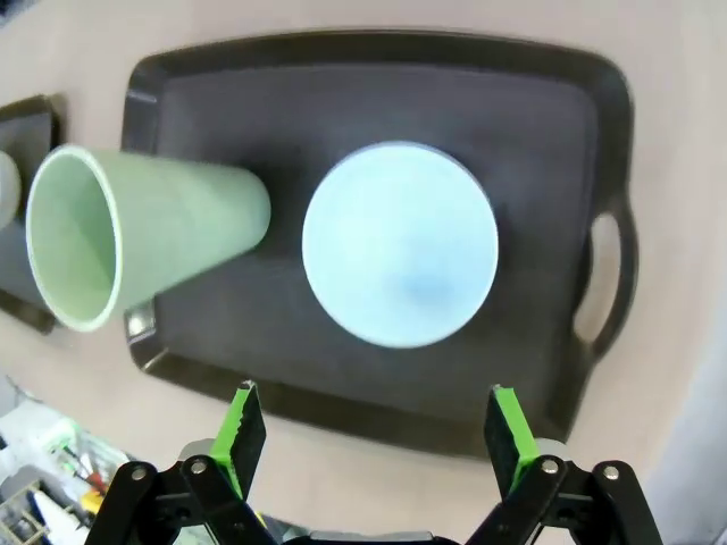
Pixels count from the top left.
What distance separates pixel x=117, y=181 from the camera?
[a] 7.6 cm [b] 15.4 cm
b
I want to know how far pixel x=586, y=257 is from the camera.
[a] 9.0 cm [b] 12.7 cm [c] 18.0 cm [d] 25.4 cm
d
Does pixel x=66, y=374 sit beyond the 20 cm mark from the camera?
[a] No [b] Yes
b
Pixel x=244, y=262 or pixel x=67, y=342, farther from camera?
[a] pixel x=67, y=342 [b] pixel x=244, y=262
a
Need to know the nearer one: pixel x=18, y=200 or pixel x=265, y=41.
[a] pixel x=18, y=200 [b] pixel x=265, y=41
b
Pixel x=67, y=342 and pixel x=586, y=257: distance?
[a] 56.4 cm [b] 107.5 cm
a
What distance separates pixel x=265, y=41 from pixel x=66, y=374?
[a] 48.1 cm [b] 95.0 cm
a
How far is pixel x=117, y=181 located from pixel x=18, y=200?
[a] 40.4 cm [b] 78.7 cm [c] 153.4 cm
a
